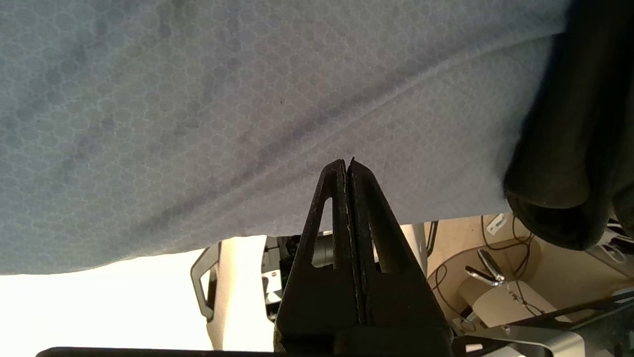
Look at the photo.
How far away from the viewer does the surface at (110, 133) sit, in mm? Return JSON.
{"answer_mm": 157}

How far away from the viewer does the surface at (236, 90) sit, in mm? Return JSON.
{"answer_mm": 166}

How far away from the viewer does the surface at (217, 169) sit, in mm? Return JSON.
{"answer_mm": 184}

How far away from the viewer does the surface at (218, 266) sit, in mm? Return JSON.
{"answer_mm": 656}

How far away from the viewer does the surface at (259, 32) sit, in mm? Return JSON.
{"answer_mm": 158}

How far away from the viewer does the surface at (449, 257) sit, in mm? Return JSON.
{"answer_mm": 1179}

